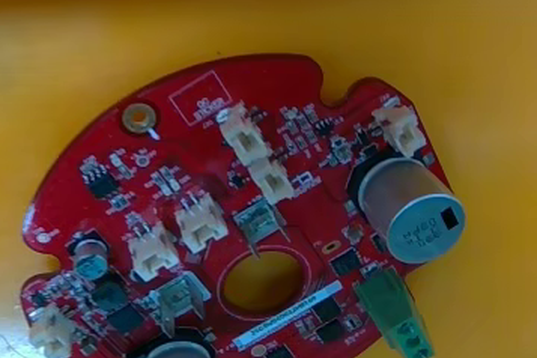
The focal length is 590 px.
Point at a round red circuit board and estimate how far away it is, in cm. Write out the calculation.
Pixel: (242, 242)
Endpoints: (24, 316), (440, 165)
Size in pixels = √((440 − 24)² + (316 − 165)²) = 443 px
True size ≈ 9.4 cm
Depth = focal length × true size / size in pixels = 590 × 9.4 / 443 = 12.5 cm
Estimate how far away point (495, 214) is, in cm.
13.9
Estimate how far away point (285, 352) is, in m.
0.141
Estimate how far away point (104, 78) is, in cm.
12.0
